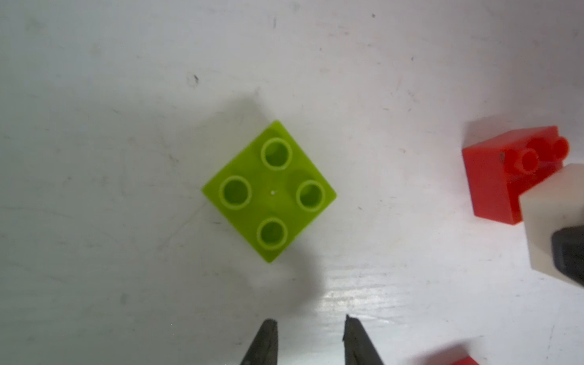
Which is the closer of the two, the point at (42, 211) or the point at (502, 262)? -> point at (42, 211)
Which is the closer of the two, the point at (163, 287) or the point at (446, 363)? -> point at (163, 287)
Which is the closer of the two, the point at (54, 301) or the point at (559, 92)? -> point at (54, 301)
How far does the point at (451, 16) lie from the point of view of this shot, in centimeters? Number only. -> 10.9
